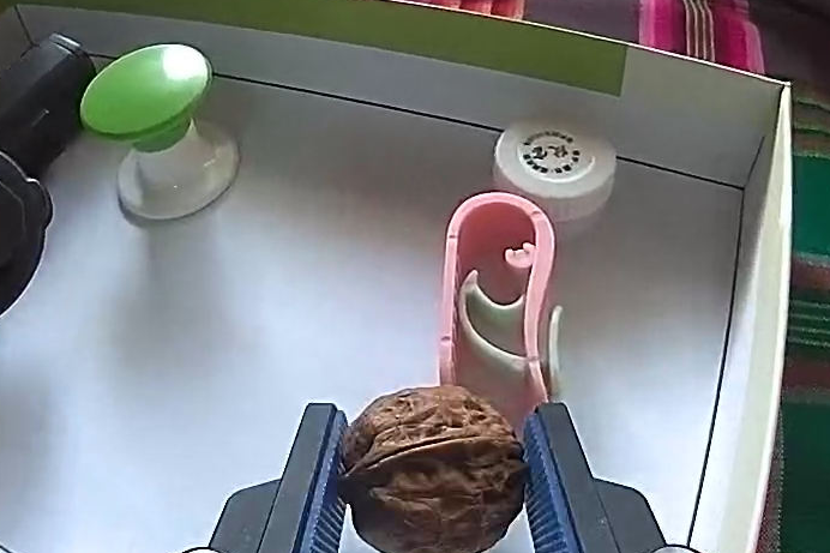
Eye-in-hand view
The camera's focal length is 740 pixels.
[request] If the pink clip were moved slightly rightward in the frame, would it get farther from the green-topped knob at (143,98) in the image?
[reply] yes
[request] If the pink clip were pushed toward the left edge of the photo, would it get horizontally farther from the green-topped knob?
[reply] no
